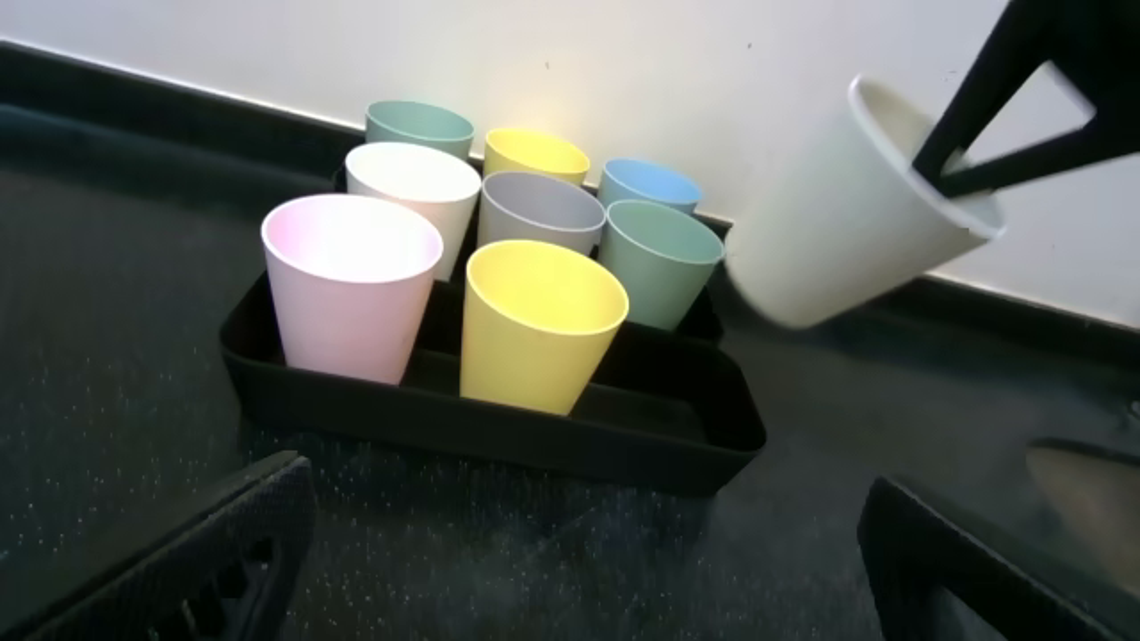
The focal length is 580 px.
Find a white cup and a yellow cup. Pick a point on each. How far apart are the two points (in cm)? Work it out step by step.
White cup: at (410, 175), depth ≈ 37.6 cm
Yellow cup: at (547, 303), depth ≈ 32.8 cm
Difference in the image plane ≈ 12.4 cm
Depth difference = 37.6 - 32.8 = 4.8 cm
Straight-line distance = sqrt(difference in the image plane^2 + depth difference^2) = sqrt(12.4^2 + 4.8^2) = 13.3 cm
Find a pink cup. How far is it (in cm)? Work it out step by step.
Location: (353, 250)
Opposite edges: (328, 373), (360, 196)
Size in pixels = sqrt((360 - 328)^2 + (373 - 196)^2) = 180 px
True size ≈ 9.2 cm
Distance from the camera = focal length * true size / size in pixels = 580 * 9.2 / 180 = 29.6 cm
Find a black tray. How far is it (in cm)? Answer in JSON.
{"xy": [615, 446], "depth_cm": 30.0}
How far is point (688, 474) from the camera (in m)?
0.317
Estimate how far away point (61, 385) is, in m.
0.280
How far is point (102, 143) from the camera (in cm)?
48.8
